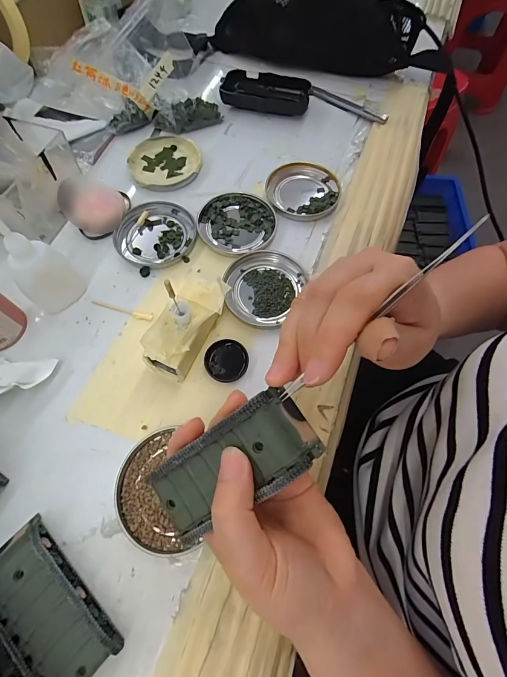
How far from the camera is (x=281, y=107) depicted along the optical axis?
41.3 centimetres

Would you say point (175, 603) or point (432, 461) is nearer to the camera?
point (175, 603)

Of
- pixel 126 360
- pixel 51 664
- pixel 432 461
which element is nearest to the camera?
pixel 51 664

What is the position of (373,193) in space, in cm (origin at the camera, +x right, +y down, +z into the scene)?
(13.0, -15.9, 37.0)

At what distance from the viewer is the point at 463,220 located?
42.01 inches

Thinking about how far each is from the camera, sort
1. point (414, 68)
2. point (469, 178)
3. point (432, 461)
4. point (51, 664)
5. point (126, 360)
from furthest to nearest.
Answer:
1. point (469, 178)
2. point (414, 68)
3. point (126, 360)
4. point (432, 461)
5. point (51, 664)

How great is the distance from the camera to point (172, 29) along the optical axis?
1.574 feet

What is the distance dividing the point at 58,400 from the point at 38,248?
0.120 m

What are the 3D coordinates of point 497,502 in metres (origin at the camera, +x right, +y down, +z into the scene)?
(0.132, 0.087, 0.200)

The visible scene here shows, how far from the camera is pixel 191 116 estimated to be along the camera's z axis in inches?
15.68

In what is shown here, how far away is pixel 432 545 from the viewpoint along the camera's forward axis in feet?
0.743

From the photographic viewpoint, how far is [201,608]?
235 mm

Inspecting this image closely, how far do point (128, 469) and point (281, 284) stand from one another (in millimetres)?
198

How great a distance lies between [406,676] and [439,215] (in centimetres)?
110.6

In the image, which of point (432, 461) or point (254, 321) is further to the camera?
point (254, 321)

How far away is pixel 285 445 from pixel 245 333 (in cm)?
14.2

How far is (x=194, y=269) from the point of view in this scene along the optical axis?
13.21 inches

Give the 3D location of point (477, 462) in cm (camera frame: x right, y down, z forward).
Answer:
(13.7, 7.4, 22.4)

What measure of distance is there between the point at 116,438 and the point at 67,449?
37 mm

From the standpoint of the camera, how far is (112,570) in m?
0.246

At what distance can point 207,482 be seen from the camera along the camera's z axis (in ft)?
0.649

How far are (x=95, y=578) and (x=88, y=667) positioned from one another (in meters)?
0.042

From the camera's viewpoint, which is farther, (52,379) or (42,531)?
(52,379)
